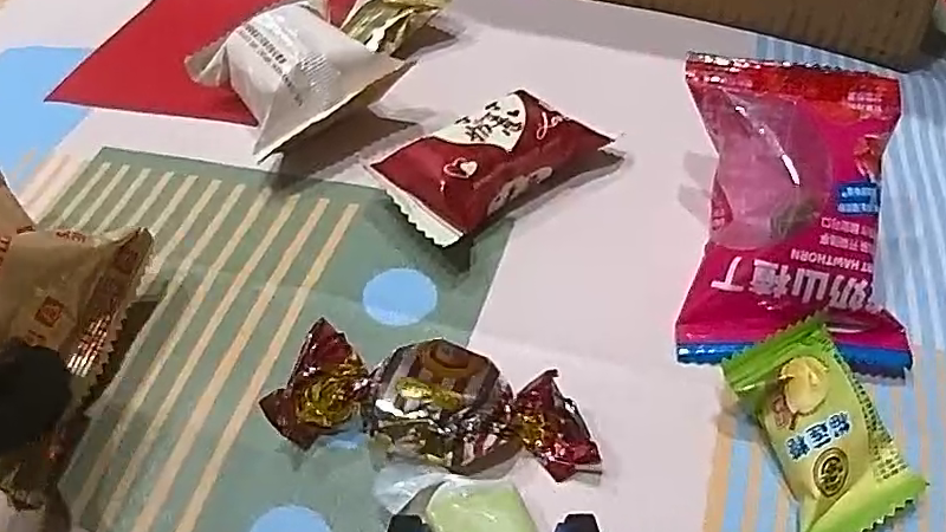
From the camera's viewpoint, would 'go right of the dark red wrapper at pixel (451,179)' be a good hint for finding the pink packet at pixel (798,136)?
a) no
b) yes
b
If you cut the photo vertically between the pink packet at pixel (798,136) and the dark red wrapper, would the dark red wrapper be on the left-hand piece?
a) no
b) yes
b
